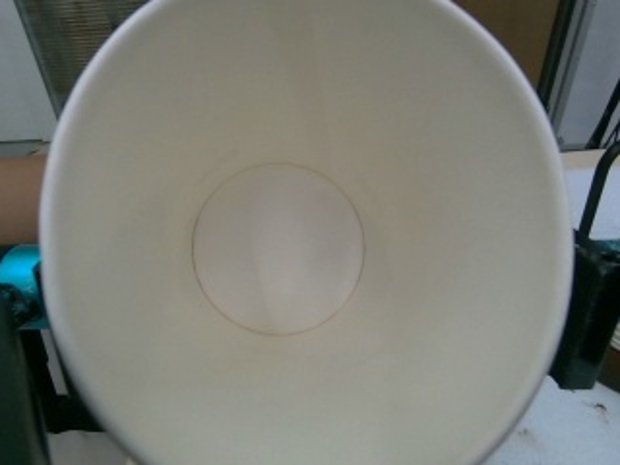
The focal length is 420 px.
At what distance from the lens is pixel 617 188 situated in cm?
46.5

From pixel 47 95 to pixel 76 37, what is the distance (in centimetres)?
37.9

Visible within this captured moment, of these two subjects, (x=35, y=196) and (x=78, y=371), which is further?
(x=35, y=196)

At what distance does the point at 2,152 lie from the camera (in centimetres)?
228.2

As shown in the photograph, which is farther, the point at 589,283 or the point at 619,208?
the point at 619,208

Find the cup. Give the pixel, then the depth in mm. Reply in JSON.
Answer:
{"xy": [307, 233], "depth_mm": 99}

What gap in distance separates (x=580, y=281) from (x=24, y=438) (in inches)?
2.85

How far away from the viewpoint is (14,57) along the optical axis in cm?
206.9

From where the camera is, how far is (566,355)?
0.214 ft

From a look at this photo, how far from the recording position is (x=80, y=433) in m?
0.393

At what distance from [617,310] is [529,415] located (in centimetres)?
22.2

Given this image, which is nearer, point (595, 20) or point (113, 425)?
point (113, 425)

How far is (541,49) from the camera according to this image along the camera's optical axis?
2019mm

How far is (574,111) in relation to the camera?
6.915ft

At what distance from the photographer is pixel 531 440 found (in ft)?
0.767

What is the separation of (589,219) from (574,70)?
7.040 feet

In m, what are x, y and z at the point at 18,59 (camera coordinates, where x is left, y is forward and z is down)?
(1.519, 2.074, -0.905)

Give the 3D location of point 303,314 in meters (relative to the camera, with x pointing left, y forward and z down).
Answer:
(0.002, 0.103, 0.020)
